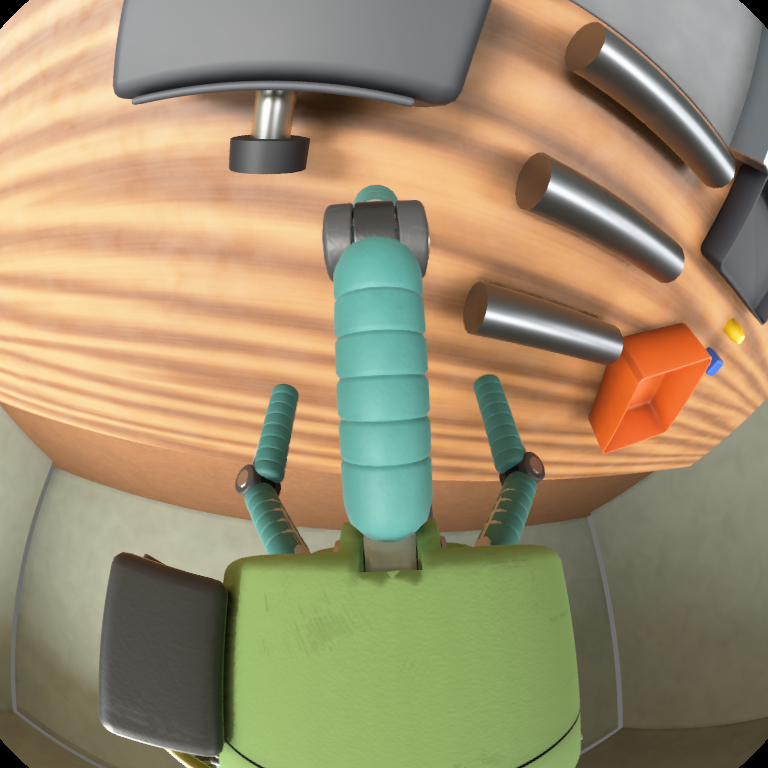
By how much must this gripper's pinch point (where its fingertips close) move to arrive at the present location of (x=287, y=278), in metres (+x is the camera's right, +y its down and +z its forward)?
(-0.072, -0.061, 0.088)

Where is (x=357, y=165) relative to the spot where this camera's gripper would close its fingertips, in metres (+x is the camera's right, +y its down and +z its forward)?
(-0.016, -0.115, 0.029)

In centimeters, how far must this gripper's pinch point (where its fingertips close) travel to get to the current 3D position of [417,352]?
9.0

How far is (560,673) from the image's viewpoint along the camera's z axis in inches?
1.17

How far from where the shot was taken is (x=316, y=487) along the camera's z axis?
2.605 meters

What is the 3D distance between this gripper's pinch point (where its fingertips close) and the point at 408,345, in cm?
9.1

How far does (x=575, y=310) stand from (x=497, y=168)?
150 mm

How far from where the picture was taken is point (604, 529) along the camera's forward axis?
3850 mm

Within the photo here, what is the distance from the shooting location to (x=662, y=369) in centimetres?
22.4

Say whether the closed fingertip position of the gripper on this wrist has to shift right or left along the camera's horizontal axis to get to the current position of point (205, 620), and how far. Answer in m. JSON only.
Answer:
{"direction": "left", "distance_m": 0.028}

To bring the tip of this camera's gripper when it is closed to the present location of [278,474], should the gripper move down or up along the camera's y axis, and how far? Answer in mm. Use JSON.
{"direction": "down", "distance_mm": 55}

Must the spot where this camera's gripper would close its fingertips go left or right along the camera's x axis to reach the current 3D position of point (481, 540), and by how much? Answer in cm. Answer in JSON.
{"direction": "right", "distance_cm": 3.2}

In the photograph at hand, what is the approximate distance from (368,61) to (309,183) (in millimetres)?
104

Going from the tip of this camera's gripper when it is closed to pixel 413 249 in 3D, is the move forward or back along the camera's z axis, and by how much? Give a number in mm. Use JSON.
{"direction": "back", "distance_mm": 88}

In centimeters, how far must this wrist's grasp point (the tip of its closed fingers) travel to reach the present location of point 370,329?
9.1

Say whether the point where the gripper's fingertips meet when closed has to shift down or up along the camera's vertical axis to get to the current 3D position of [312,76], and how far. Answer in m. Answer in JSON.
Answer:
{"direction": "up", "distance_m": 0.099}

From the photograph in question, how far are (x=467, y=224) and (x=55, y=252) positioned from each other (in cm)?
36.6

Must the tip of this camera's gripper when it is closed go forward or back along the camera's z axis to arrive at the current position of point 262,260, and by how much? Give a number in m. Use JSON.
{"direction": "forward", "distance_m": 0.075}

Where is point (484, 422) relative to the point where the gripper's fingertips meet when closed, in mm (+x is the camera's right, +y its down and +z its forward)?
(46, 36, 6)

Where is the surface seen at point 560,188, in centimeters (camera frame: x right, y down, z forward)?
(9.7, -10.7, 13.1)
